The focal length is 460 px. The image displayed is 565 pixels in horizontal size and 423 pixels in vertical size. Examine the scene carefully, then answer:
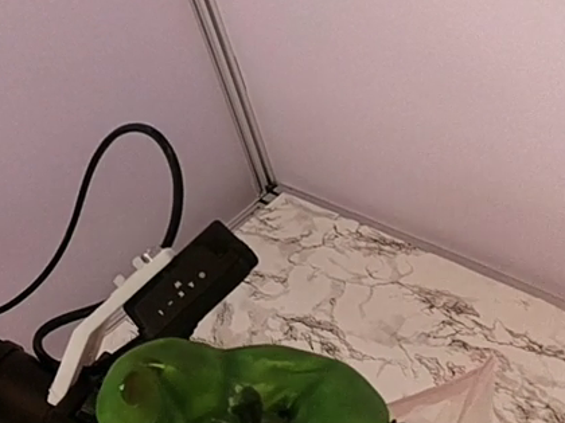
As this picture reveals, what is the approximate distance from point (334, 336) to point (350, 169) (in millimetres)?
276

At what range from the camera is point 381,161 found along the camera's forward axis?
0.678 meters

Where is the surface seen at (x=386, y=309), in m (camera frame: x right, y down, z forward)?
(0.141, 0.130, 0.604)

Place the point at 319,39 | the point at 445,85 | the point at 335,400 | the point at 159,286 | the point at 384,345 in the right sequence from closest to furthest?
the point at 335,400, the point at 159,286, the point at 445,85, the point at 384,345, the point at 319,39

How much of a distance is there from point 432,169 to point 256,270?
0.309m

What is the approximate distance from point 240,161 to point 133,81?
0.890 ft

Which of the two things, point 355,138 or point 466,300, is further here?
point 355,138

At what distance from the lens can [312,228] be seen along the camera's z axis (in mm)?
772

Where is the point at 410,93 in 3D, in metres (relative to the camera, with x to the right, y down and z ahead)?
(0.165, -0.149, 0.564)

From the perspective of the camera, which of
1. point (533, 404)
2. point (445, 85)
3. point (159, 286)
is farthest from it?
point (445, 85)

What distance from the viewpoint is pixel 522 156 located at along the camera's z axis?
1.616ft

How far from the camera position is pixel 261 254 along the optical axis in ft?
2.465

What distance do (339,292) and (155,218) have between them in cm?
34.2

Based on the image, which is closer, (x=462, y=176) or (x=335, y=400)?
(x=335, y=400)

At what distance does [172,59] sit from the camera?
28.57 inches

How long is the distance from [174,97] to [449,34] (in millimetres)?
459

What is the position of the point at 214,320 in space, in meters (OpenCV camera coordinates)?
(-0.098, 0.160, 0.664)

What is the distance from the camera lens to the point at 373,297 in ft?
2.053

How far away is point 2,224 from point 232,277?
56.8cm

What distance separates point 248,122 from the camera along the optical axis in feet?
2.776

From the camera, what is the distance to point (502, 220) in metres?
0.567

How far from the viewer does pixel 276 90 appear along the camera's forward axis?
0.759 meters
